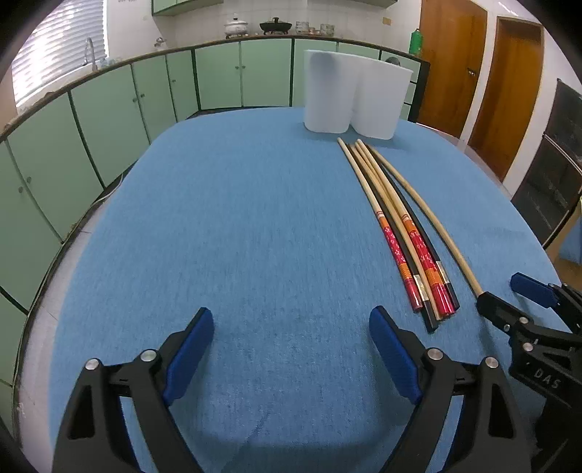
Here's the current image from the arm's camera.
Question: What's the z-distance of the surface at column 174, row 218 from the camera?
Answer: 17.1 cm.

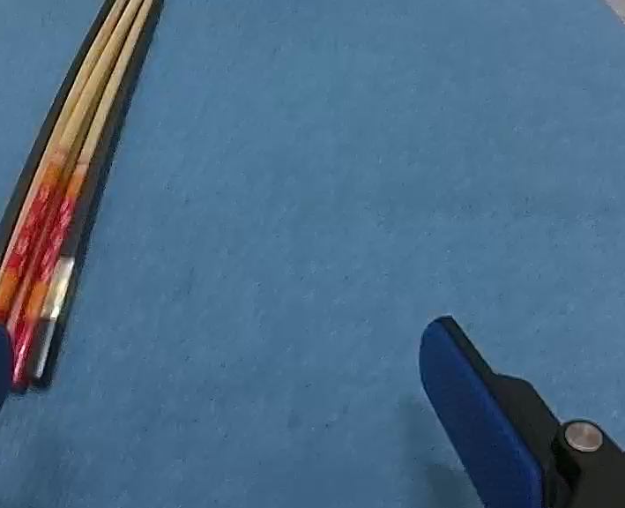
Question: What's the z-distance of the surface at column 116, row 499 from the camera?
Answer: 12.2 cm.

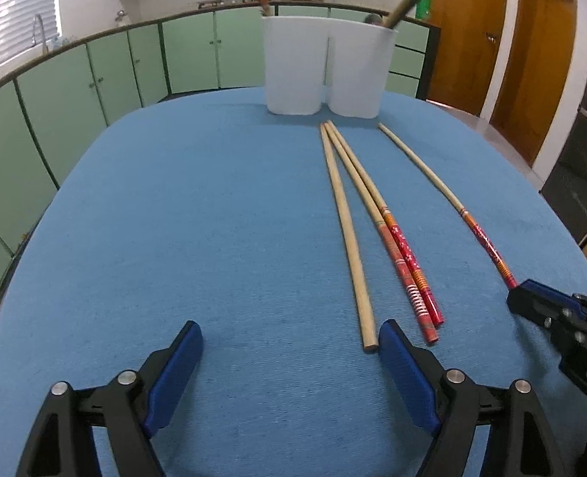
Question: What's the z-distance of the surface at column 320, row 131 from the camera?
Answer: 25.7 cm.

